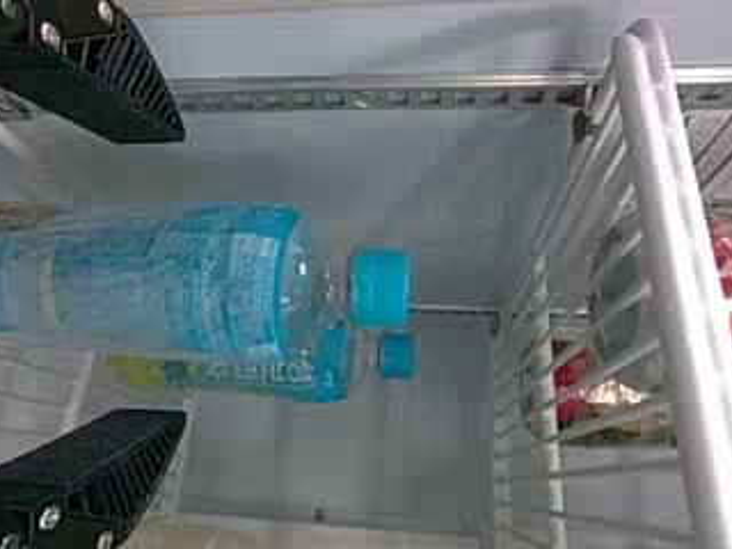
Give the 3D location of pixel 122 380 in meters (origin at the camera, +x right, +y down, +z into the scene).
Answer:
(-0.171, 0.075, 0.348)

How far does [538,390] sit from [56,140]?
291 millimetres

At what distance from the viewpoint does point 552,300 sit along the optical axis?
10.35 inches

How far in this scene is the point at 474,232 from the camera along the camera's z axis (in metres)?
0.326

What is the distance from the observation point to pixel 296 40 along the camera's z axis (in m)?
0.192

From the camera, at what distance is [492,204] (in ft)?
0.959

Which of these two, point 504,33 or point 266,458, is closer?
point 504,33

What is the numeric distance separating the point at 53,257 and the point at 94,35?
0.089 m

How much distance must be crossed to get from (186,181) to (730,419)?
0.888 ft

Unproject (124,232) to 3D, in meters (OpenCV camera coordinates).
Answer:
(-0.089, -0.016, 0.183)

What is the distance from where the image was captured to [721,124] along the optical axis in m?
0.217

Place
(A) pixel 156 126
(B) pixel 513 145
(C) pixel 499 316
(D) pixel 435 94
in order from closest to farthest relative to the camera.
(A) pixel 156 126, (D) pixel 435 94, (B) pixel 513 145, (C) pixel 499 316

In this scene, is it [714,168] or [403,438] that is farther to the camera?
[403,438]

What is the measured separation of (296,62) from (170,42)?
0.050 meters

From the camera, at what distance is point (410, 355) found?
32.3cm

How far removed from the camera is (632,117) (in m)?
0.143

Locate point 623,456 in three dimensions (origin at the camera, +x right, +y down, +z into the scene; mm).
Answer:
(223, 158, 430)

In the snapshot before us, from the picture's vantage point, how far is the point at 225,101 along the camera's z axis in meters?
0.222

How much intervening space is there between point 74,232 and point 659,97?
0.203 meters

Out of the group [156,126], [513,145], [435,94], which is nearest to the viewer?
[156,126]

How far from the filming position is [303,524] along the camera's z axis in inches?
16.78

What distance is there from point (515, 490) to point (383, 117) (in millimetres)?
312

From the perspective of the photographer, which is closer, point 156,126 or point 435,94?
point 156,126
